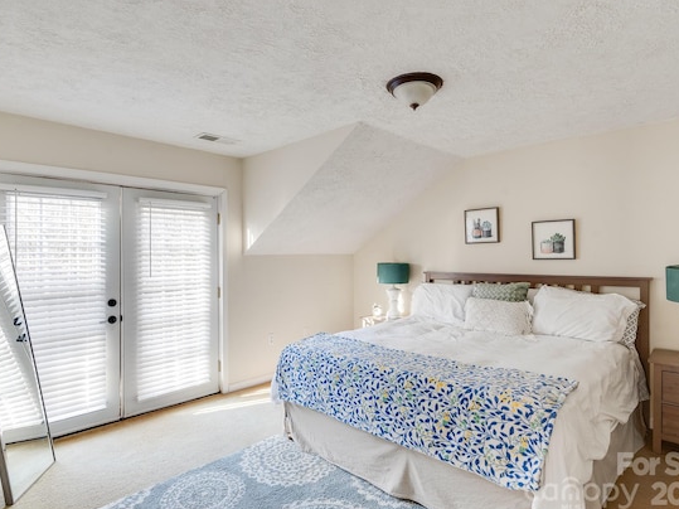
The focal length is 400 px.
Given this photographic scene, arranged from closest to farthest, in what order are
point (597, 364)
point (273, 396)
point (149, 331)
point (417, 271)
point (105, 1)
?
1. point (105, 1)
2. point (597, 364)
3. point (273, 396)
4. point (149, 331)
5. point (417, 271)

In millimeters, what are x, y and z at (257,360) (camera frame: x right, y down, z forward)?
(-892, 1161, 4376)

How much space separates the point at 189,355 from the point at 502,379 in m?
2.94

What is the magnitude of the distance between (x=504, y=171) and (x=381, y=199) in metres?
1.25

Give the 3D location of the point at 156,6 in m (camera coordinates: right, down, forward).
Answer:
(-0.75, -1.01, 1.66)

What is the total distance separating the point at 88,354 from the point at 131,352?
1.08 feet

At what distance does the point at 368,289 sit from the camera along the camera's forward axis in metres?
5.15

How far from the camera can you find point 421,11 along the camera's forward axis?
1.71 m

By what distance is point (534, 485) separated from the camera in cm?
172

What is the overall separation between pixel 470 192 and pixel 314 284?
2.08 m

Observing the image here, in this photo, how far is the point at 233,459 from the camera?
9.14 ft

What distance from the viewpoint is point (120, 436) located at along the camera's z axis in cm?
318

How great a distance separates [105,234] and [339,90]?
2278 mm

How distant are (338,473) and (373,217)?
2757 millimetres

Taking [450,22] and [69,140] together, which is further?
[69,140]

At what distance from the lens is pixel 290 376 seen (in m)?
2.88

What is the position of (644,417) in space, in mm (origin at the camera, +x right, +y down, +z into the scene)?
(2361, 1264, 3073)

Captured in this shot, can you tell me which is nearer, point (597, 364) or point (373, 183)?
point (597, 364)

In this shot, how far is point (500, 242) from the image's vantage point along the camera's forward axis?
13.0 feet

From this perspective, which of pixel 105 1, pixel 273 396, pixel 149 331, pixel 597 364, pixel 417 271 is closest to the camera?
pixel 105 1

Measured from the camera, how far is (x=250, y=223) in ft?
13.6

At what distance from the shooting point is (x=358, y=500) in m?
2.28

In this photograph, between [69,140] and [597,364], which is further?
[69,140]
